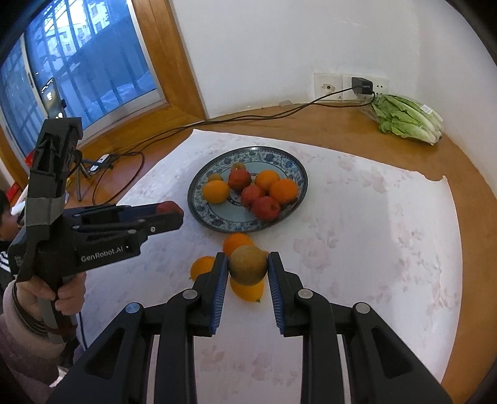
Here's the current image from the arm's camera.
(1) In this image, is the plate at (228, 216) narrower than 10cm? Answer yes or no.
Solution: no
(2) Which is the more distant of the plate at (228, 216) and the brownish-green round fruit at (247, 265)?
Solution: the plate
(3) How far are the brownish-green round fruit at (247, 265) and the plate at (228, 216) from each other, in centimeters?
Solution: roughly 14.9cm
